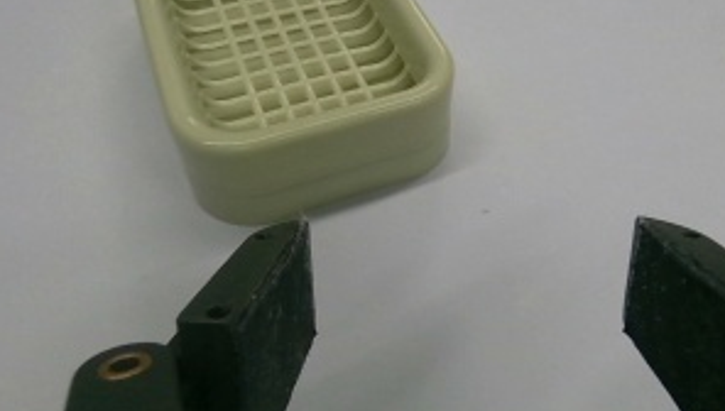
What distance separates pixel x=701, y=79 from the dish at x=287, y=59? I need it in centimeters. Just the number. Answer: 16.2
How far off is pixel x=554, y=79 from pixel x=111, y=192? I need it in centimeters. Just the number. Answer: 16.2
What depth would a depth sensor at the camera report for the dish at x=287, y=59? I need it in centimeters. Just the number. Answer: 19.1
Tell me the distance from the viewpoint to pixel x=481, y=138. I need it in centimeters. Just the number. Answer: 18.6
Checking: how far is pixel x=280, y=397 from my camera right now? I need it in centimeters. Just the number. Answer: 8.3
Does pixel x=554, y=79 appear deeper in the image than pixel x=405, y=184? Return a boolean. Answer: True
